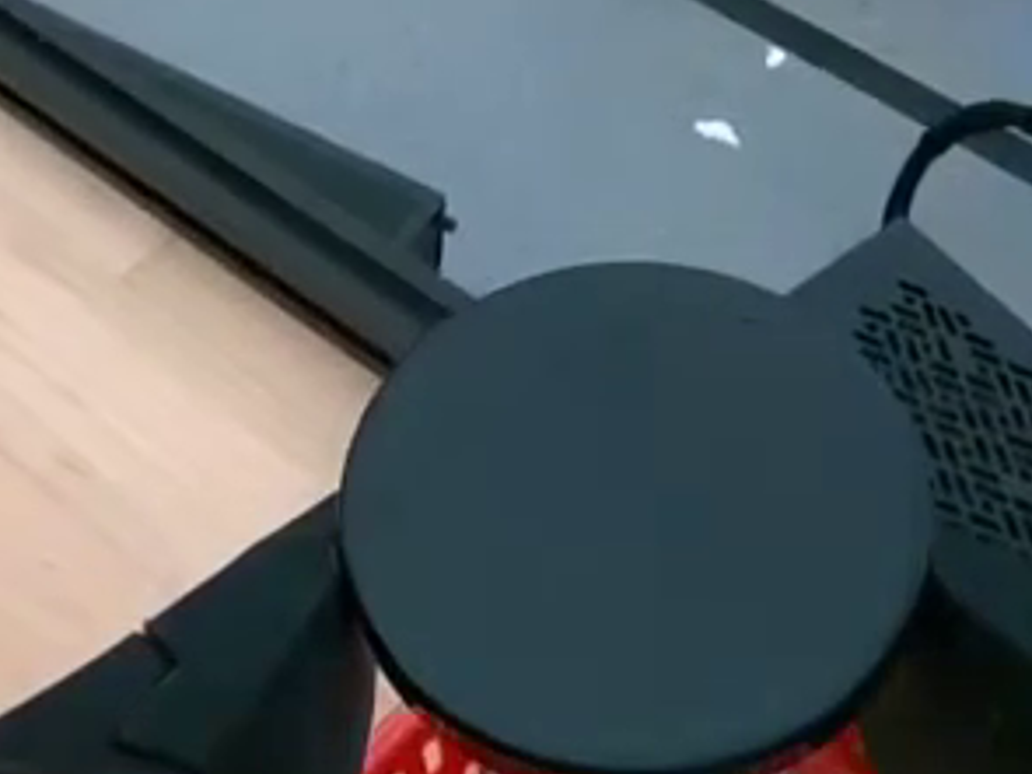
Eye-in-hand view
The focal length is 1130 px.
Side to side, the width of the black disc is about 4.2 cm.
